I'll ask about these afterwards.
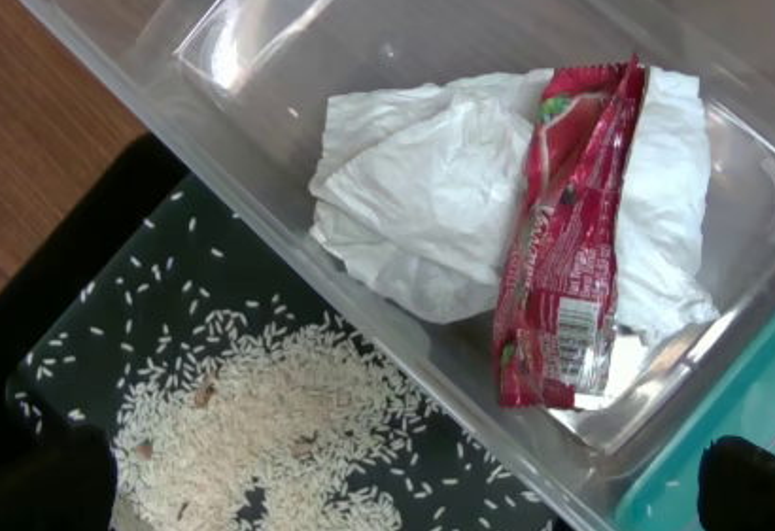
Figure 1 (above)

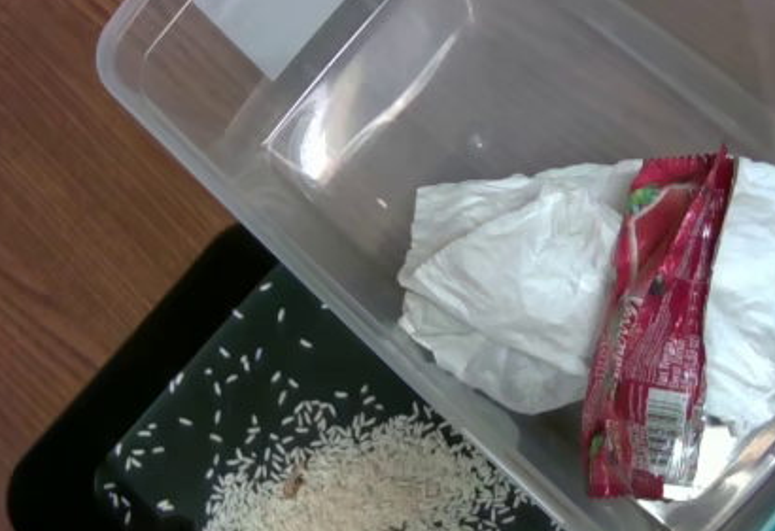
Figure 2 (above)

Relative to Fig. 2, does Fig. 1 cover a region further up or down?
Down
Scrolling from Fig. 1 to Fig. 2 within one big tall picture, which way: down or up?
Up
